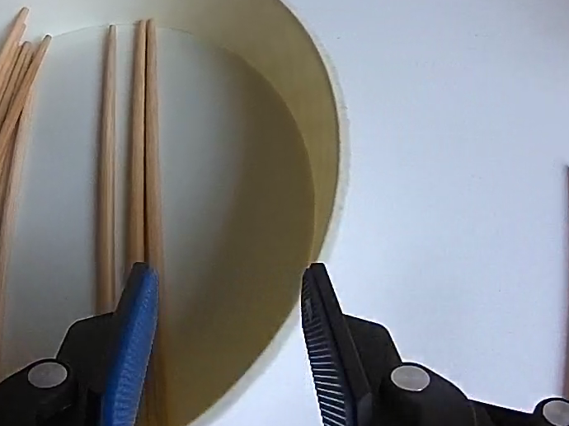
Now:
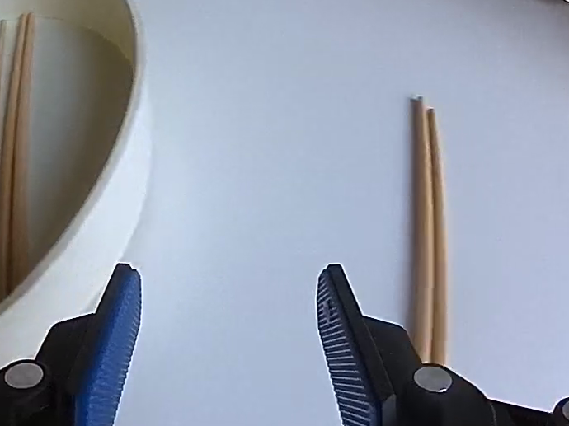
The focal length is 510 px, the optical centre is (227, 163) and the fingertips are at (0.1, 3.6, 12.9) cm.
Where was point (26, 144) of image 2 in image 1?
[156, 174]
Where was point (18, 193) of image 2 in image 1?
[151, 235]
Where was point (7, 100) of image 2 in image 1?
[127, 120]
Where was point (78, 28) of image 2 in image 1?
[212, 44]
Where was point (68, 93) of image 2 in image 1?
[205, 121]
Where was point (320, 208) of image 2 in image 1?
[476, 266]
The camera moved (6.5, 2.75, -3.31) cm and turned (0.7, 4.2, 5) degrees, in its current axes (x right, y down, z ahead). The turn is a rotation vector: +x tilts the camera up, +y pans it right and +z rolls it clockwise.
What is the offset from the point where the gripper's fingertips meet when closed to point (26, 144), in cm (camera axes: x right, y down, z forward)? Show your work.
Match in image 1: (156, 174)
Lens distortion: too large to triangulate
Depth by eye ≈ 28.2 cm
Right of the camera ≈ -11.8 cm
Down from the camera ≈ -1.1 cm
Offset = (right, down, depth) - fingertips = (-11.8, -1.1, 28.2) - (0.1, 3.6, 12.9) = (-11.9, -4.7, 15.3) cm
Between the fingers? no
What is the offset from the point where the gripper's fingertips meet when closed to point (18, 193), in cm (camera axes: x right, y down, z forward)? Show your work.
Match in image 1: (151, 235)
Lens distortion: too large to triangulate
Depth by eye ≈ 26.1 cm
Right of the camera ≈ -11.4 cm
Down from the camera ≈ 1.6 cm
Offset = (right, down, depth) - fingertips = (-11.4, 1.6, 26.1) - (0.1, 3.6, 12.9) = (-11.5, -2.0, 13.2) cm
Between the fingers? no
